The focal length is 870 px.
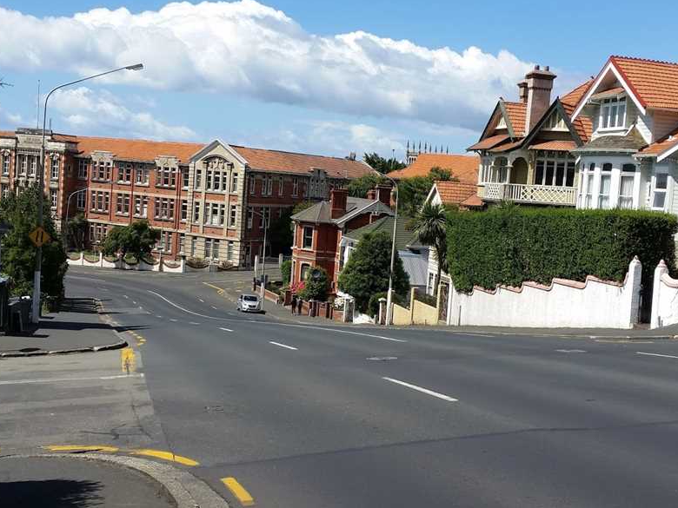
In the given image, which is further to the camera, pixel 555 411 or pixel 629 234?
pixel 629 234

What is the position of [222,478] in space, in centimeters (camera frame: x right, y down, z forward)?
(-127, 244, 937)

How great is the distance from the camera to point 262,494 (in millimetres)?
8749

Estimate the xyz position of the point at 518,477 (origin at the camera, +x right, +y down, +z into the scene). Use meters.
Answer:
(1.87, 2.33, 9.04)

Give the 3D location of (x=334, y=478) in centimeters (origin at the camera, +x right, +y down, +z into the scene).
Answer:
(-5, 239, 918)

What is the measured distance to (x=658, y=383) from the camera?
15.0 meters

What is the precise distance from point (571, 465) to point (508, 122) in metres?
37.3

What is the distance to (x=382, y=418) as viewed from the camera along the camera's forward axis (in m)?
12.2

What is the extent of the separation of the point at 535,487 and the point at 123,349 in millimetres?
15825

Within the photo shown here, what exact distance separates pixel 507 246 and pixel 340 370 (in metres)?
20.5

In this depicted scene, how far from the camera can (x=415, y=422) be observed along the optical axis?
11891 millimetres

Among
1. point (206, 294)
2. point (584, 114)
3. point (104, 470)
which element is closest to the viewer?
point (104, 470)

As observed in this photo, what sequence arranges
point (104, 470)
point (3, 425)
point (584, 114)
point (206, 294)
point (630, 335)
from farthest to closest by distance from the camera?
point (206, 294), point (584, 114), point (630, 335), point (3, 425), point (104, 470)

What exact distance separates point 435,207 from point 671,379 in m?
32.0

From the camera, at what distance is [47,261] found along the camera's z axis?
147ft

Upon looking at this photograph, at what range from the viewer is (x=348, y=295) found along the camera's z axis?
58861 millimetres

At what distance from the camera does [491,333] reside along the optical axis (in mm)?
29946

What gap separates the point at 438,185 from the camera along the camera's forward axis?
53.4m

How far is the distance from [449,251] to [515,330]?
35.8 ft

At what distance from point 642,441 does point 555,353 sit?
9.74 m

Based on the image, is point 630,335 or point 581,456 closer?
point 581,456

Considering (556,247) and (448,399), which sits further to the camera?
(556,247)

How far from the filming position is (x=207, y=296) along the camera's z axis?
73.0m
